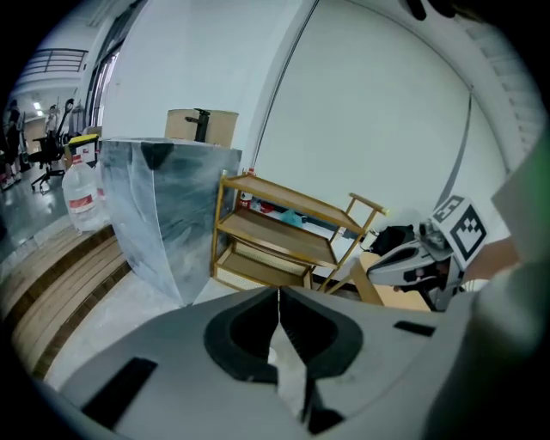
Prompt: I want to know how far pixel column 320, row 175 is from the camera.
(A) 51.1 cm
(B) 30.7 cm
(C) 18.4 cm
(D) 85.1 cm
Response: (D)

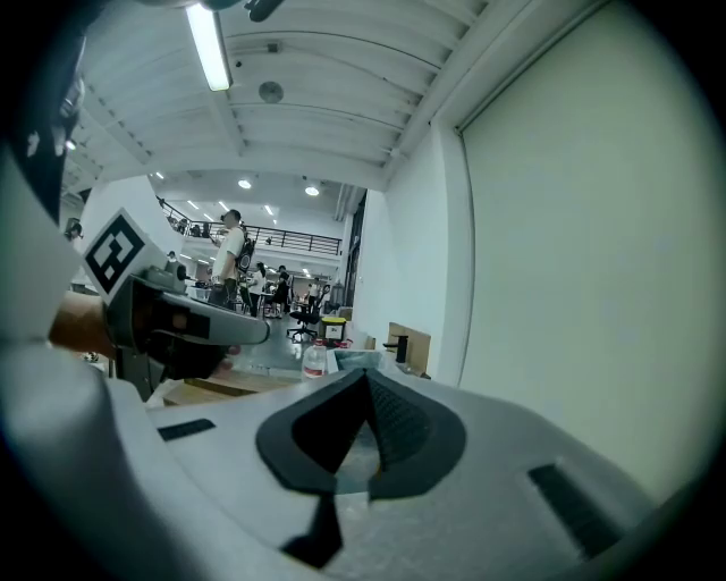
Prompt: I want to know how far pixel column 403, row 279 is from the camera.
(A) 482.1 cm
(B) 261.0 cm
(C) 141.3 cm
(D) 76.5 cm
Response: (C)

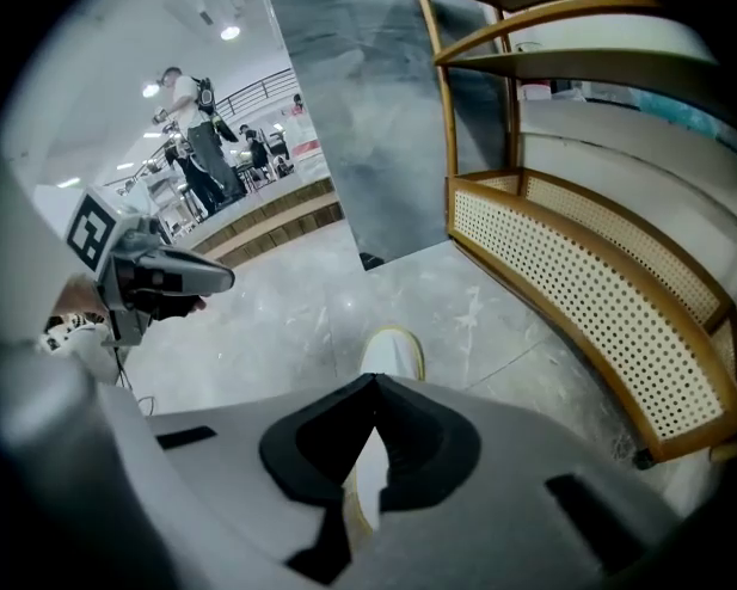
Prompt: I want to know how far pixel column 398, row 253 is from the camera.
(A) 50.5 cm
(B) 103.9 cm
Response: (A)

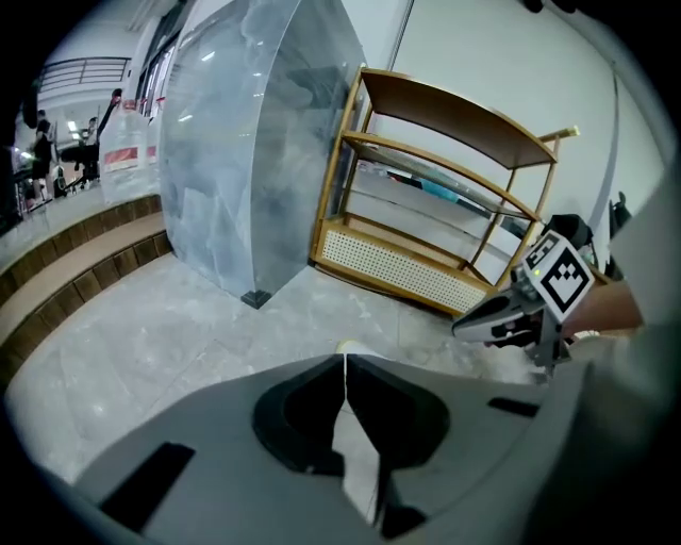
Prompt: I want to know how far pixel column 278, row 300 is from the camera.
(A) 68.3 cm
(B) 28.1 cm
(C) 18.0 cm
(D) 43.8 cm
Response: (D)

